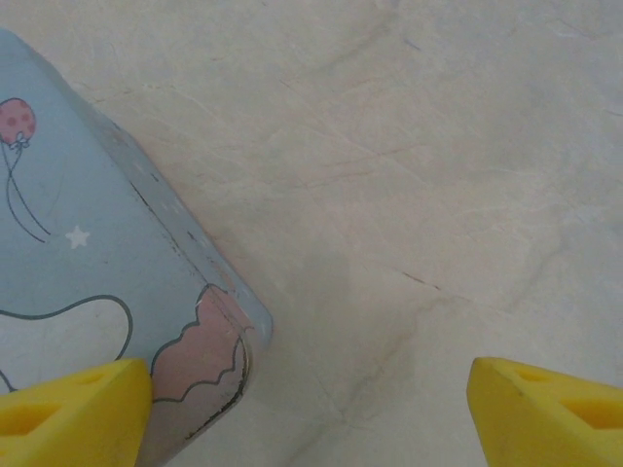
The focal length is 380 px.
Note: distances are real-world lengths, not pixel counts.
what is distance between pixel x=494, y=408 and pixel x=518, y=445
0.3 inches
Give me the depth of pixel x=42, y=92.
4.0 inches
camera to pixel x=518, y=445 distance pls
2.9 inches
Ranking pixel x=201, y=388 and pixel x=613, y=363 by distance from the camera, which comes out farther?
pixel x=613, y=363
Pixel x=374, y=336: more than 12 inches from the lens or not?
no
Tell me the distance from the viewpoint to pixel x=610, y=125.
6.8 inches
